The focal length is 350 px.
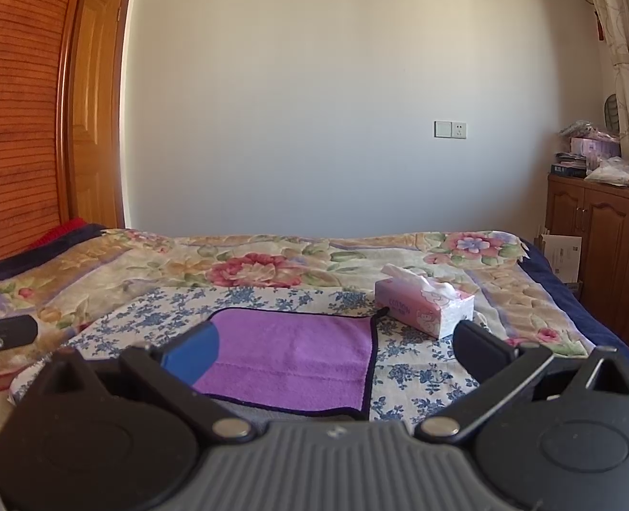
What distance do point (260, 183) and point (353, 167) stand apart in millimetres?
502

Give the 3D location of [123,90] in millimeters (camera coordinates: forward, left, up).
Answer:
(1805, 1207, 1005)

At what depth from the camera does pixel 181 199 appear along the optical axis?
196.3 cm

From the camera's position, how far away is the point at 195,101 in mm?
1786

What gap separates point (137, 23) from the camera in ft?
5.532

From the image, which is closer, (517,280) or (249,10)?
(517,280)

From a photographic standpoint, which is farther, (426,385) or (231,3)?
(231,3)

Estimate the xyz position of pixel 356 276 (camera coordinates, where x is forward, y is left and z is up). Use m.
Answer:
(0.856, -0.100, -0.050)

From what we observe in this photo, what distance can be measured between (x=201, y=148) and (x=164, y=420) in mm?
1999

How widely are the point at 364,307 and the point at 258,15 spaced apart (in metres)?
1.738

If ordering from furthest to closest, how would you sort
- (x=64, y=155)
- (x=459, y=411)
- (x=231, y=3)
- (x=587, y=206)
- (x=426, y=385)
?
(x=231, y=3)
(x=587, y=206)
(x=64, y=155)
(x=426, y=385)
(x=459, y=411)

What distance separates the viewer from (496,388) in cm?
6.6

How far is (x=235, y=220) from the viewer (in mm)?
1944

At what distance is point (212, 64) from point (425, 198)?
4.501 ft

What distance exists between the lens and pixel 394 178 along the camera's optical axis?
1.746m

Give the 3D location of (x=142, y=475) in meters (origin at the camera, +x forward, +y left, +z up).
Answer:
(0.043, 0.027, -0.034)

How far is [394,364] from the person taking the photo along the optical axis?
1.486ft

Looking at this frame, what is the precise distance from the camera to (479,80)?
60.08 inches

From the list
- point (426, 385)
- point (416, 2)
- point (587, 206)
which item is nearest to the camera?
point (426, 385)

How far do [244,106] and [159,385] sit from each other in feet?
6.259

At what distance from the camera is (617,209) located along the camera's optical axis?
99.0 cm

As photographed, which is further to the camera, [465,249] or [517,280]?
[465,249]

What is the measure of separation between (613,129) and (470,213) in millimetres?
1002
